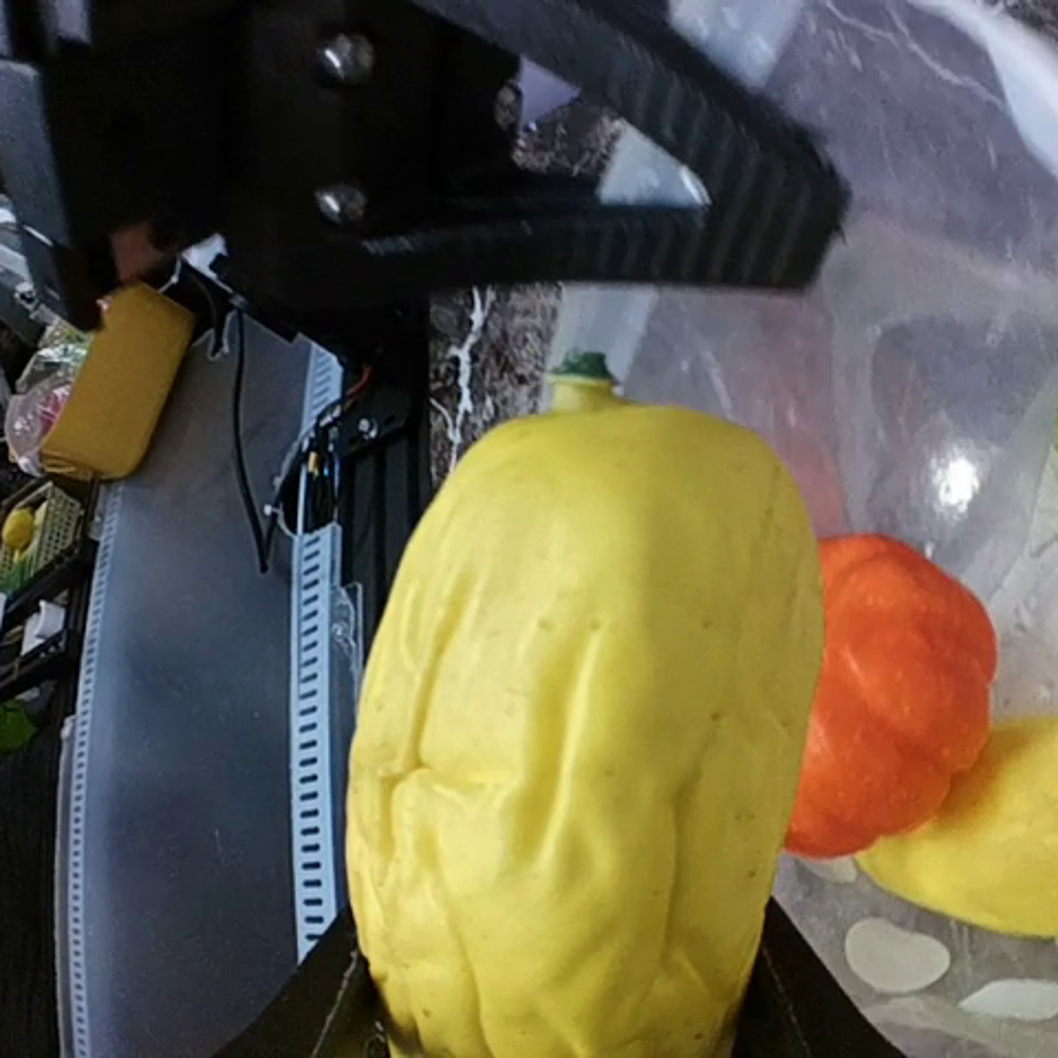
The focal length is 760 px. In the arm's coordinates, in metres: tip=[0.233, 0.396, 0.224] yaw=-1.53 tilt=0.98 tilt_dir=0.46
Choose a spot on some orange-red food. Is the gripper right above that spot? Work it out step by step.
Orange-red food: pixel (891, 686)
Where the gripper would land: (562, 913)
Offset right in the picture ≈ 0.038 m
Offset up in the picture ≈ 0.039 m
Picture right, in the arm's axes = (cos(yaw), sin(yaw)) = (cos(-1.53), sin(-1.53)) = (0.041, -0.999)
Picture up, in the arm's axes = (-sin(yaw), cos(yaw)) = (0.999, 0.041)
Move = offset right × picture right + offset up × picture up = 0.038 × (0.041, -0.999) + 0.039 × (0.999, 0.041) = (0.041, -0.036) m
Goal = tip + move = (0.233, 0.396) + (0.041, -0.036) = (0.274, 0.360) m
Distance to move = √(0.041² + (-0.036)²) = 0.055 m
Lined up (within 0.02 m)? 0.055 ≥ 0.02, so no
